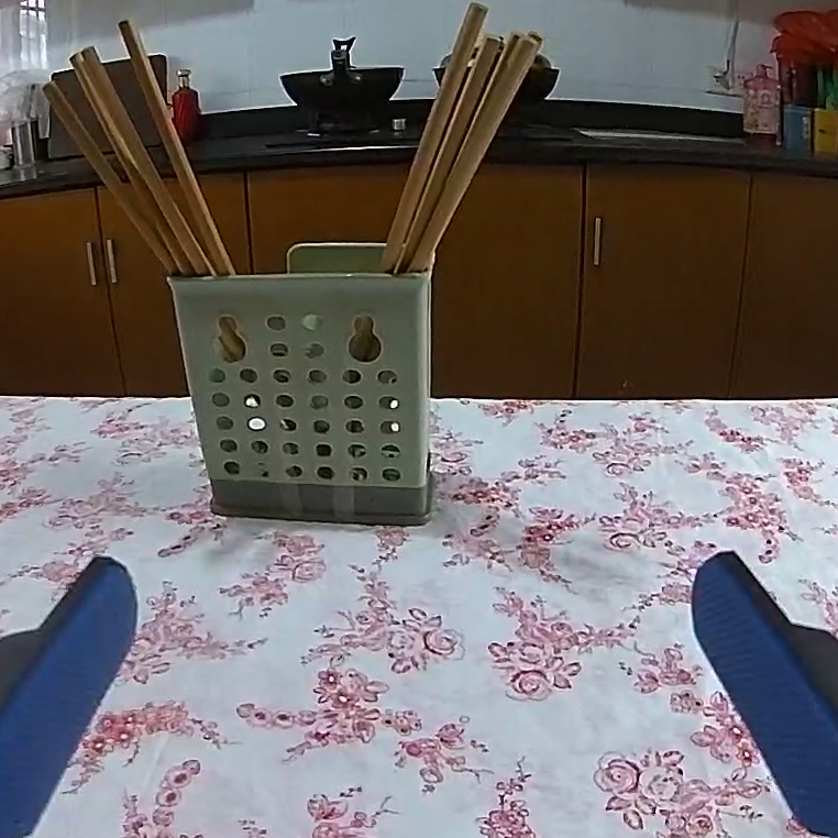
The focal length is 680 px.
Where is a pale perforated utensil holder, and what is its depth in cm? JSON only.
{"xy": [306, 366], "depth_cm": 34.1}
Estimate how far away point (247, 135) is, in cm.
186.2
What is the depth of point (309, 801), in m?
0.207
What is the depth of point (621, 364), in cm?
160.8
